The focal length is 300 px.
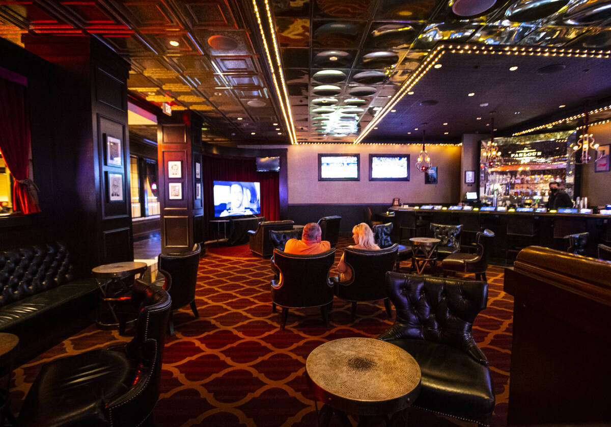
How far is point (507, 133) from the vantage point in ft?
31.8

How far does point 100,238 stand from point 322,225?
4802mm

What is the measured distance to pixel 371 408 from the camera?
1.26 meters

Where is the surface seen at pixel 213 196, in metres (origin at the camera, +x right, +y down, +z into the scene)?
(-3.08, -0.57, 10.00)

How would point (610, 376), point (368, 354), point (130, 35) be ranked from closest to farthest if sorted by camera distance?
point (610, 376)
point (368, 354)
point (130, 35)

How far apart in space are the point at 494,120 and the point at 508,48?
15.5 ft

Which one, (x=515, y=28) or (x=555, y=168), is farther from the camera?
(x=555, y=168)

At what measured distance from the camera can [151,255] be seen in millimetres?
7480

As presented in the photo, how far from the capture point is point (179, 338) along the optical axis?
3.22 m

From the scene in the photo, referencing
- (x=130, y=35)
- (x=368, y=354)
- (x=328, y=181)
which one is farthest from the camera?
(x=328, y=181)

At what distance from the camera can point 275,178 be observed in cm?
1197

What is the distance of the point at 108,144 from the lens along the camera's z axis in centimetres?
418

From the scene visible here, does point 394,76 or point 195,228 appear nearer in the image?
point 394,76

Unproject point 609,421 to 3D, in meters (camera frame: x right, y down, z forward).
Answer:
(0.58, 0.40, 0.57)

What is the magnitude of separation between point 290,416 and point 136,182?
10.5 meters

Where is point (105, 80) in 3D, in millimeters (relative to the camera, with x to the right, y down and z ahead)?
(-2782, -1847, 4172)

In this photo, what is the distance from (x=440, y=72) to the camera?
4988mm

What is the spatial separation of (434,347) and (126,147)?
4818 mm

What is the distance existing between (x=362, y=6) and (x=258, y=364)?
383 centimetres

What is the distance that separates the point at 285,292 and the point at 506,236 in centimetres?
552

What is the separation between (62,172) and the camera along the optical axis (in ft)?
13.0

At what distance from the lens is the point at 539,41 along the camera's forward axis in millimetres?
4086
